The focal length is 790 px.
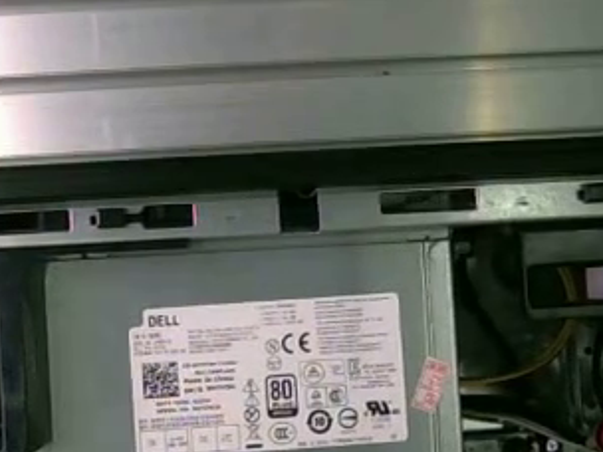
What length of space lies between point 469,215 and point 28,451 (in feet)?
0.450

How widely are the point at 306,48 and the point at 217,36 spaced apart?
4.4 centimetres

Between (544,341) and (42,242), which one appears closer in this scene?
(42,242)

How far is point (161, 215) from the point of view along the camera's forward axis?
21.2 cm

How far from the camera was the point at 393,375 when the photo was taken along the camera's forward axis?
0.740 feet

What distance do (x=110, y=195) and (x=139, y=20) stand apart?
0.655ft

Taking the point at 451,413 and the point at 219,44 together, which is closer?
the point at 451,413

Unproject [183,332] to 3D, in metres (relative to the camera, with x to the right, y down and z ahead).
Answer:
(-0.033, 0.030, 0.219)

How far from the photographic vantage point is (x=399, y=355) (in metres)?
0.226

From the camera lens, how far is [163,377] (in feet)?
0.713

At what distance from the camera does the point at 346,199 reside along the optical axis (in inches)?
8.61

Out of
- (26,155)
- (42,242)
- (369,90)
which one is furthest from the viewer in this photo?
(369,90)

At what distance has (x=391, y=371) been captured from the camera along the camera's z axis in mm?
225

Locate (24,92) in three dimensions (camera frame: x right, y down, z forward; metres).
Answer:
(-0.134, -0.065, 0.375)

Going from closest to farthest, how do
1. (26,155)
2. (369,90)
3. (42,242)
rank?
(42,242)
(26,155)
(369,90)

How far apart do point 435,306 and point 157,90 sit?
0.209 meters

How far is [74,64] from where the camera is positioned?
379 mm

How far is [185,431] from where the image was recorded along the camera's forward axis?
21.7cm

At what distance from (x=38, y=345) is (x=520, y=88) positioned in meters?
0.282

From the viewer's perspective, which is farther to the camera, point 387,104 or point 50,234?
point 387,104

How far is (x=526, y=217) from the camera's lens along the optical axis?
22.5 cm

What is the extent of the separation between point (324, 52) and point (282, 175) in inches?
7.62

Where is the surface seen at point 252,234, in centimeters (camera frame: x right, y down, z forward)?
(-1.4, 0.3, 21.6)
